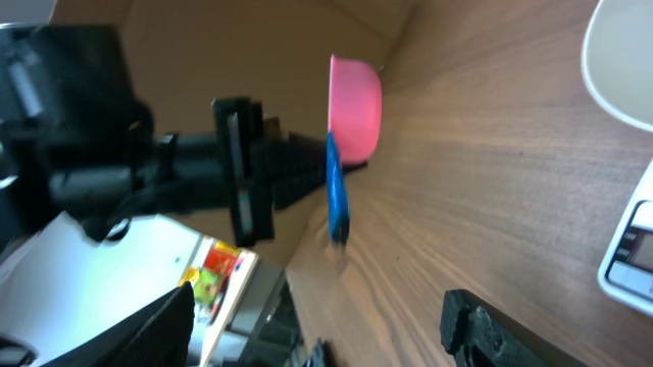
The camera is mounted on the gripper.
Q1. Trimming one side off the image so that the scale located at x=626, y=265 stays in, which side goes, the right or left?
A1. Left.

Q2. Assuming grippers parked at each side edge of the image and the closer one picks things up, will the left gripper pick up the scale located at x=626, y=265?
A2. No.

